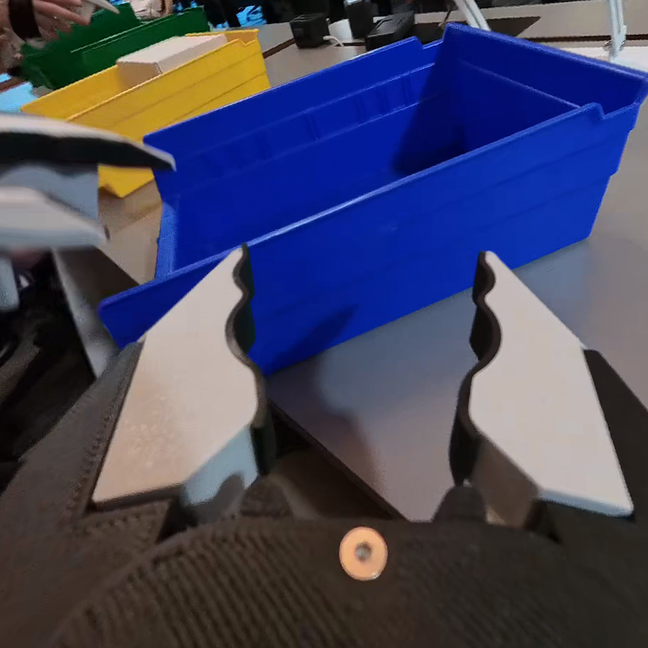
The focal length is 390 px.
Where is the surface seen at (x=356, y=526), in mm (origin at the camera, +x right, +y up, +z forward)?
(5, -27, 56)

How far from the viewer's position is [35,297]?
1.604 metres

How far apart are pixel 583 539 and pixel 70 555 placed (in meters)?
0.070

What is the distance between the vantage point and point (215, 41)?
51.0 centimetres

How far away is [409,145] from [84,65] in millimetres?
781

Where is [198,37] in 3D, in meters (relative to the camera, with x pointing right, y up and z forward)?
(-0.170, 0.402, 0.529)

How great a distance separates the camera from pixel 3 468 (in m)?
0.293

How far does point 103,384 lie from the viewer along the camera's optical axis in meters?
0.085

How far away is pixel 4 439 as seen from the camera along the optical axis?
4.490 ft

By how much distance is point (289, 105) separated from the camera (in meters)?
0.322

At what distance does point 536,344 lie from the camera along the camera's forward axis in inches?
3.32

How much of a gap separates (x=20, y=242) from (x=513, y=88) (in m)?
0.302

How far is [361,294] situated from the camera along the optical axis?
22.2cm

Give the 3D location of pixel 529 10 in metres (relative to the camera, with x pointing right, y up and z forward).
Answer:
(0.347, 0.526, 0.567)

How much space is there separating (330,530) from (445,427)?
159 millimetres

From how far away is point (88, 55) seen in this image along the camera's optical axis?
768mm
